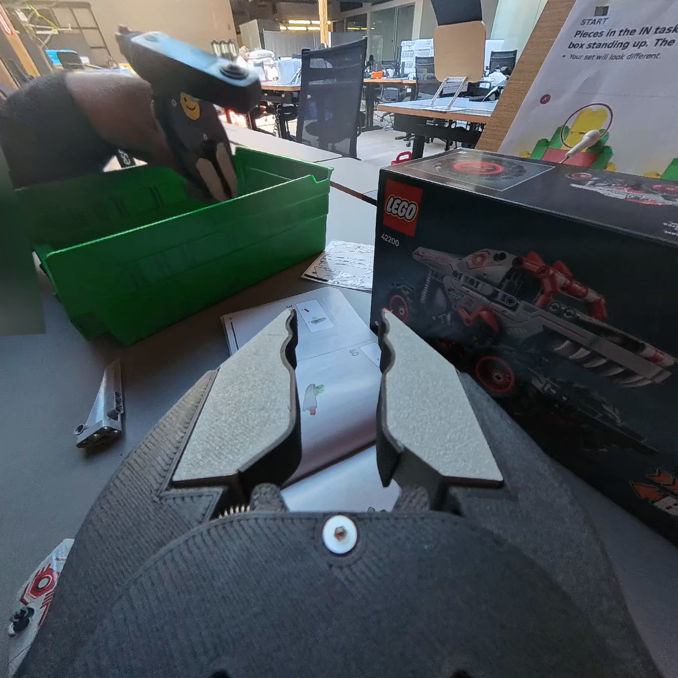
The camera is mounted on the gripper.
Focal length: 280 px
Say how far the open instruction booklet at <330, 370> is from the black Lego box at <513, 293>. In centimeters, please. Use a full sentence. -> From the open instruction booklet at <330, 370> to the black Lego box at <513, 293> it is 13.4 cm.
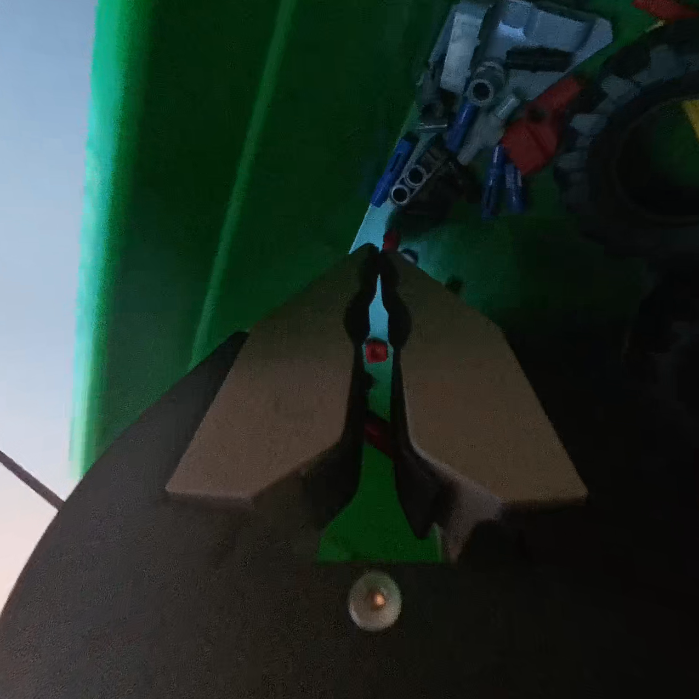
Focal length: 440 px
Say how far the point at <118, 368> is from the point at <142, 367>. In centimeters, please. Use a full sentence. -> From the point at <118, 368> to the point at <142, 367> it is 0.6 cm.
